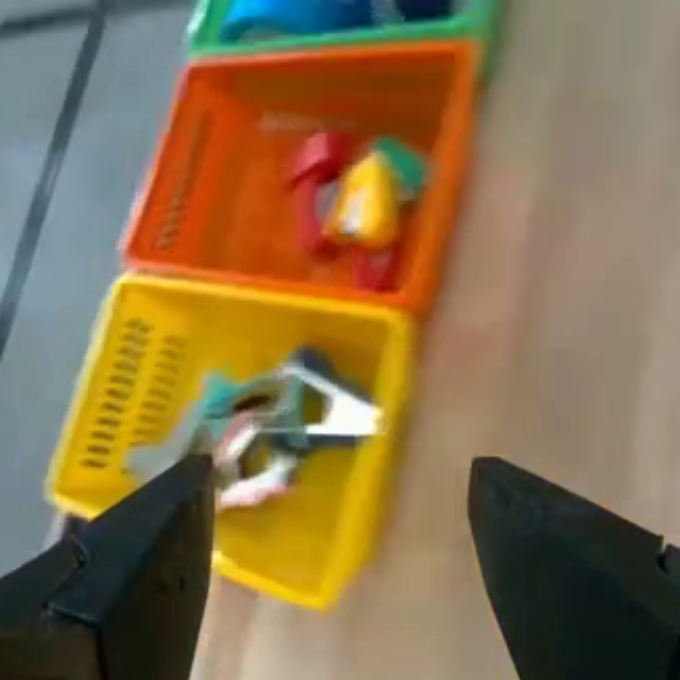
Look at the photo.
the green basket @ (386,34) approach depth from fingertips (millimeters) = 224
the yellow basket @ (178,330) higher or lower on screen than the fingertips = higher
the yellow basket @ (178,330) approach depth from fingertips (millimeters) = 234
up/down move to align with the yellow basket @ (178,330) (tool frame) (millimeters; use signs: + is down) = 37
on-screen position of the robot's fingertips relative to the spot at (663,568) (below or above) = above
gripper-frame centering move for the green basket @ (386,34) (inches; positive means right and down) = [1.2, -3.8]
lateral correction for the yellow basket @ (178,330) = left
